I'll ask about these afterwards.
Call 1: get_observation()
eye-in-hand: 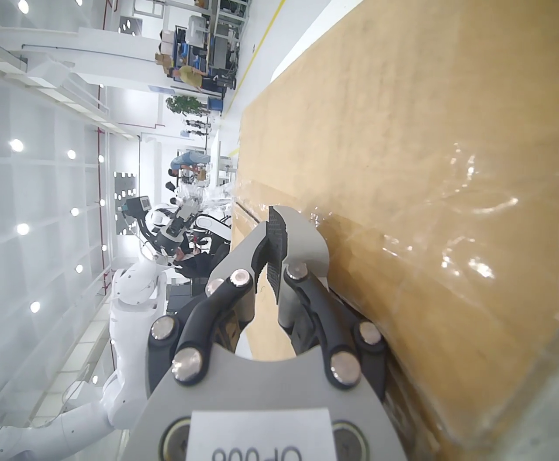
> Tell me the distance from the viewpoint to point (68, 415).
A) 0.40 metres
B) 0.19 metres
A
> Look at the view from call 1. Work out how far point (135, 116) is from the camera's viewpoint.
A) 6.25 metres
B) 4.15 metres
A
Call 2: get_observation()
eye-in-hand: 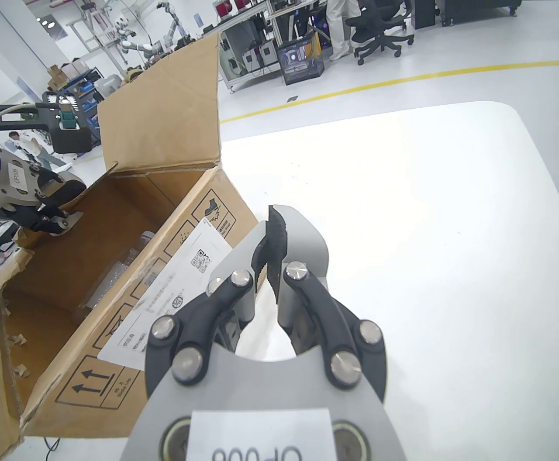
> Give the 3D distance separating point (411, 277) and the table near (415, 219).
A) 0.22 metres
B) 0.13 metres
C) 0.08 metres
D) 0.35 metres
C
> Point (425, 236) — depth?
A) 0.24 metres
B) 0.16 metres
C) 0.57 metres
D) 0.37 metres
A
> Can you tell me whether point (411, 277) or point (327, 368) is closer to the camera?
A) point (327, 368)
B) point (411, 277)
A
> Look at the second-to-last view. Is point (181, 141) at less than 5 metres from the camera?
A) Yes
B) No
B
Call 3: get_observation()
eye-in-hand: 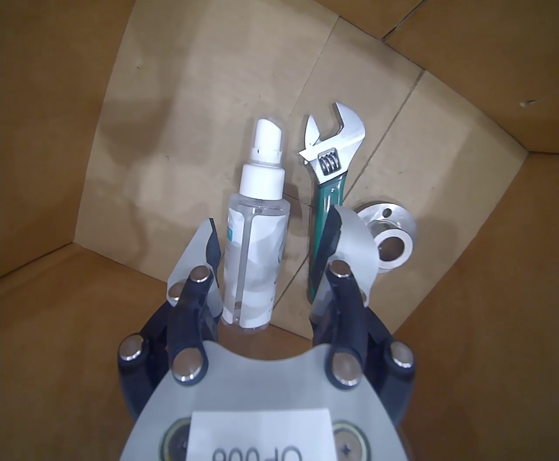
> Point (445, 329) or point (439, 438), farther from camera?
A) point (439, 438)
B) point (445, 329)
B
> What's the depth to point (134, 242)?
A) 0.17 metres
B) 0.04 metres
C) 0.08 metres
A
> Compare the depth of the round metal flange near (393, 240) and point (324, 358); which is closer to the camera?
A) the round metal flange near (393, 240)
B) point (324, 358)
B
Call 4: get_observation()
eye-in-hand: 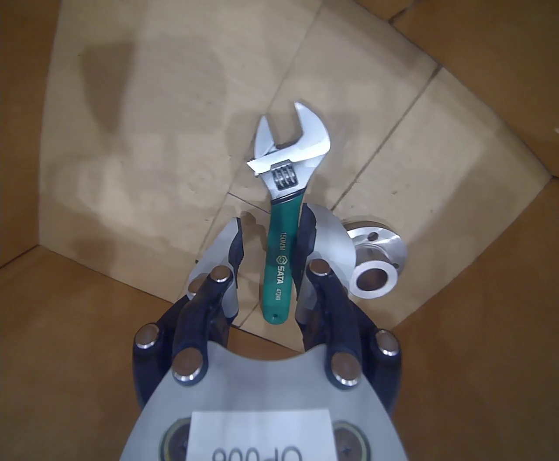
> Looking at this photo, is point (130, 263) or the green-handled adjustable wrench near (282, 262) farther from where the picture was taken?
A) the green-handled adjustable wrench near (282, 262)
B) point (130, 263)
B
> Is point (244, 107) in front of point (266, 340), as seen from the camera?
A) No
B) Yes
B
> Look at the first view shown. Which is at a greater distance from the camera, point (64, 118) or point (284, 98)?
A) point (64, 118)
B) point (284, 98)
A
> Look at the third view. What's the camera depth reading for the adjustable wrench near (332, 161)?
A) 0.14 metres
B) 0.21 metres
A
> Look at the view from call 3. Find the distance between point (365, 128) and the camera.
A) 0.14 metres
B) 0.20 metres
A
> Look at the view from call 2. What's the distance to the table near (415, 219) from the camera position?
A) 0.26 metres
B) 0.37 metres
A
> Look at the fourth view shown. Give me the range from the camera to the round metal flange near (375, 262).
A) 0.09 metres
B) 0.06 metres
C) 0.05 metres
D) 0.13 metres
D
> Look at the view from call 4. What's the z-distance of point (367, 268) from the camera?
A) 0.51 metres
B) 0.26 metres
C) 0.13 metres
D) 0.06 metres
C
